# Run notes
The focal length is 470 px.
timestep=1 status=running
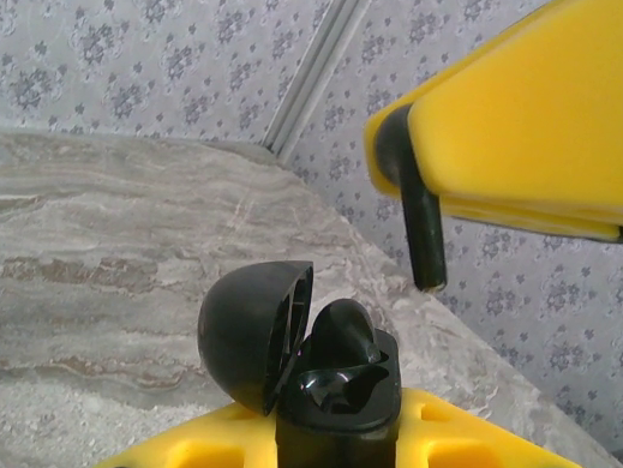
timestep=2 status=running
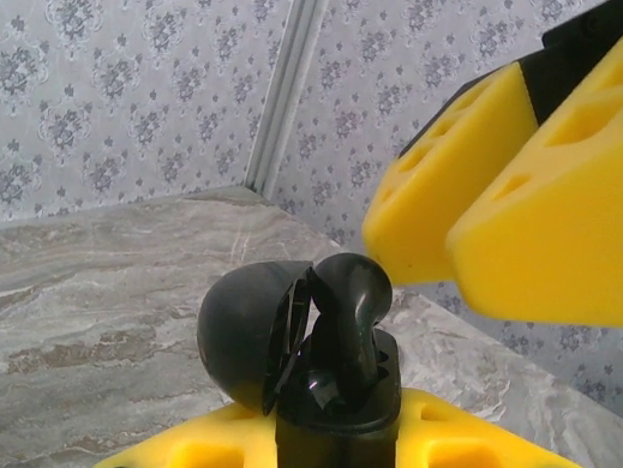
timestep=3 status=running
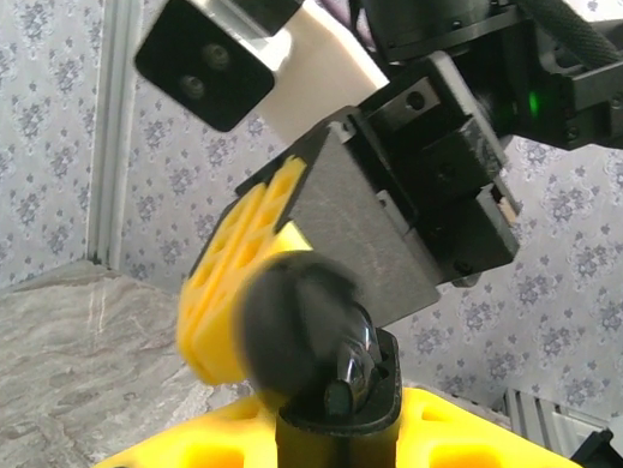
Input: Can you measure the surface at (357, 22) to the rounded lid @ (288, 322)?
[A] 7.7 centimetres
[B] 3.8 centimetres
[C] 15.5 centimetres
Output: C
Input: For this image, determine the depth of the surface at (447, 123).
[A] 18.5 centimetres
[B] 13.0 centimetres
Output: B
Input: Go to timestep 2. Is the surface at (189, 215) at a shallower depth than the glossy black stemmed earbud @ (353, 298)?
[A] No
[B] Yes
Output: A
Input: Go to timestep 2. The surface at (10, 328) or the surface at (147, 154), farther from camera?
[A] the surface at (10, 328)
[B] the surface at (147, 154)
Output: B
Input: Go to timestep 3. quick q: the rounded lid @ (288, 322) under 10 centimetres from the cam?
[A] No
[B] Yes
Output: B
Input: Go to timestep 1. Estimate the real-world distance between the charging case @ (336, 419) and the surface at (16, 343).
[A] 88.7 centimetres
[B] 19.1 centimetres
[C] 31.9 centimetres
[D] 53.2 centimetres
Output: C
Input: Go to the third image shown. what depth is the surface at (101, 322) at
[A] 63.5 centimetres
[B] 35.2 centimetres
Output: A
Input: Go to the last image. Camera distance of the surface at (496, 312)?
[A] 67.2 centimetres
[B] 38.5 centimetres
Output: A
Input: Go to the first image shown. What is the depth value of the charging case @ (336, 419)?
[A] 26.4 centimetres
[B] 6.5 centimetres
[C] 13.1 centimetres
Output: B
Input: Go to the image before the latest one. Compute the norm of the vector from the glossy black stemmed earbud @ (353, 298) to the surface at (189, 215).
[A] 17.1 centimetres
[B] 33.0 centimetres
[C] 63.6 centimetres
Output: C
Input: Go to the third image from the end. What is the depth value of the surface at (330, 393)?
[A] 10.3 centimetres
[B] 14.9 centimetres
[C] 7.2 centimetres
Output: C
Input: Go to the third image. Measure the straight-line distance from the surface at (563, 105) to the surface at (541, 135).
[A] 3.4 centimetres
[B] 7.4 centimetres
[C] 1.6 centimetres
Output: C
